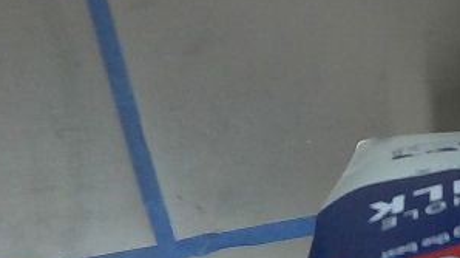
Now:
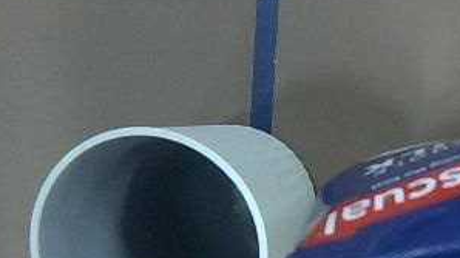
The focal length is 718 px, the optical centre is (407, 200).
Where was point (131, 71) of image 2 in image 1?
out of view
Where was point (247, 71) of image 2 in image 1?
out of view
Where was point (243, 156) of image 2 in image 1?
out of view
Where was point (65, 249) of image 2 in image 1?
out of view
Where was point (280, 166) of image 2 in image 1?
out of view
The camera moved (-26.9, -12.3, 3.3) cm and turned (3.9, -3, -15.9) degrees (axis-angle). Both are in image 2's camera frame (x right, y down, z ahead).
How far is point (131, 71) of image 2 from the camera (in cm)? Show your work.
Match in image 1: out of view, so can't triangulate
Depth ≈ 32.7 cm
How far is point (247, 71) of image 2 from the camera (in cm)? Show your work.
Match in image 1: out of view, so can't triangulate
Depth ≈ 32.2 cm
